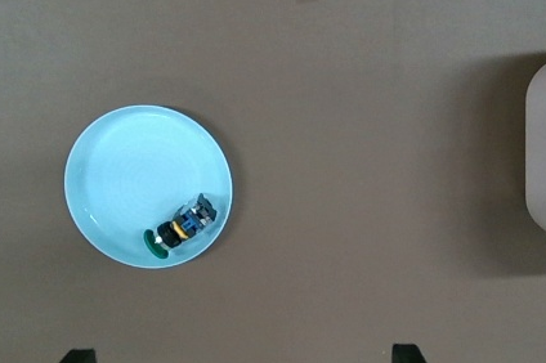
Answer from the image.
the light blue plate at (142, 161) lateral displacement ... left 14.4cm
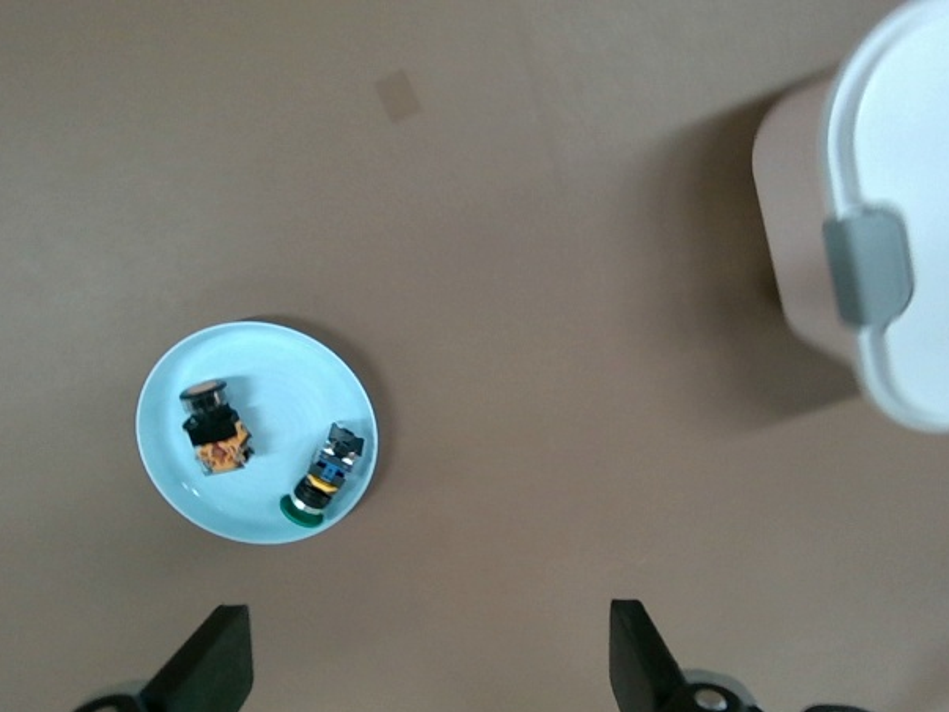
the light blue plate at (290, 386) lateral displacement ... left 13.4cm
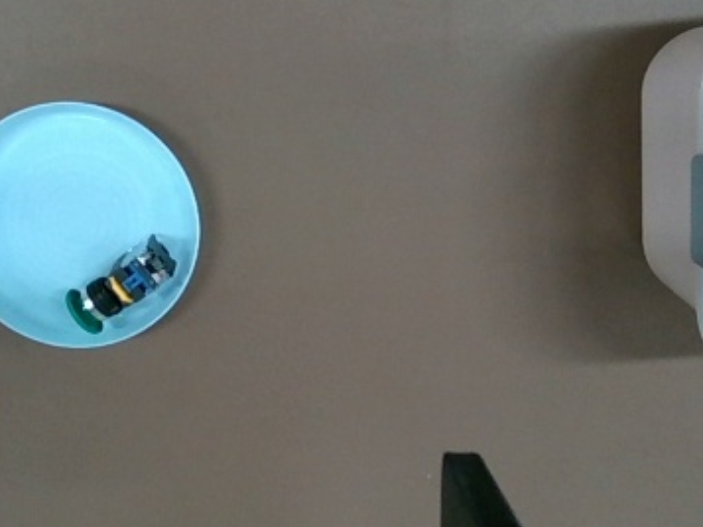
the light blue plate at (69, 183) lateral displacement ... left 13.9cm
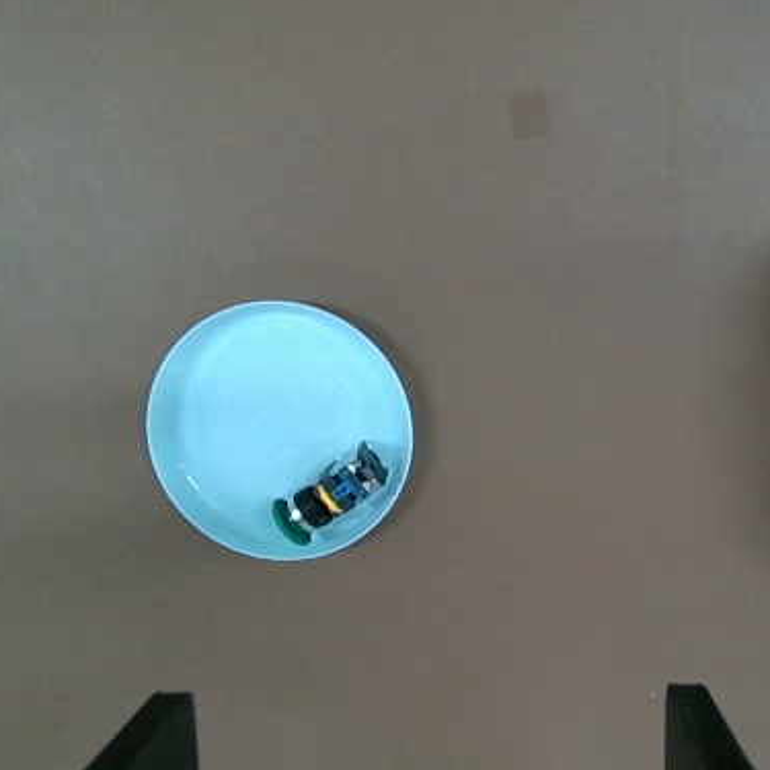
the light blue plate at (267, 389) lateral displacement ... left 14.5cm
